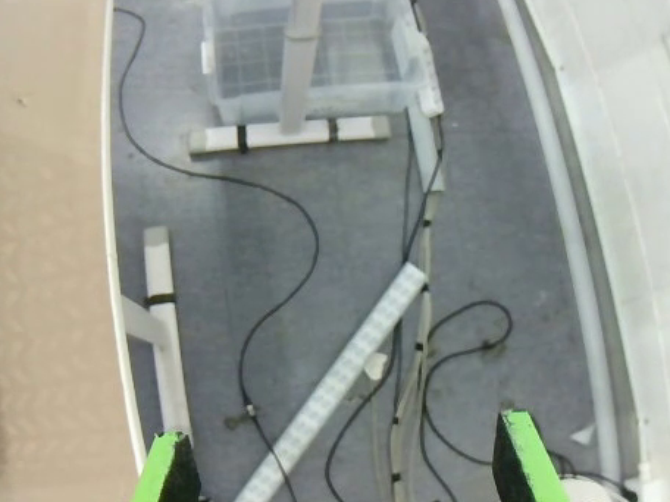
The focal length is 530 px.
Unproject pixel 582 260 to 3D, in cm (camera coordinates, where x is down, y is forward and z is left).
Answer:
(1.6, 131.0, -65.5)

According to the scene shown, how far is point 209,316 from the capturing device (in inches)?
47.23

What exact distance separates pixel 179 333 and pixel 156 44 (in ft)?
2.62

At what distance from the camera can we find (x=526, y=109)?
1432 millimetres

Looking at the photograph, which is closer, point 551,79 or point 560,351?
point 560,351

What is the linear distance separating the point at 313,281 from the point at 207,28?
683 mm

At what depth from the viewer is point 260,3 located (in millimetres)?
1345

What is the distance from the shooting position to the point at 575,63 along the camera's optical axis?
1295mm

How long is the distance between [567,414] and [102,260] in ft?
4.05

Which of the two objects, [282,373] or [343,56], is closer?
[282,373]

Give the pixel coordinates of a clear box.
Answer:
(368, 53)

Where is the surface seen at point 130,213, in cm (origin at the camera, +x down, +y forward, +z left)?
(-9.8, 123.9, 50.1)

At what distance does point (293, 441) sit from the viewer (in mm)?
1134

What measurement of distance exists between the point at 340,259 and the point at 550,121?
730mm

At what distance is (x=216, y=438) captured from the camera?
1135 mm

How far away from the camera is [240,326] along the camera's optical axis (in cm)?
120.1

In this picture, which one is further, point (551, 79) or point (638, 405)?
point (551, 79)

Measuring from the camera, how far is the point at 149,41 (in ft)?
4.46
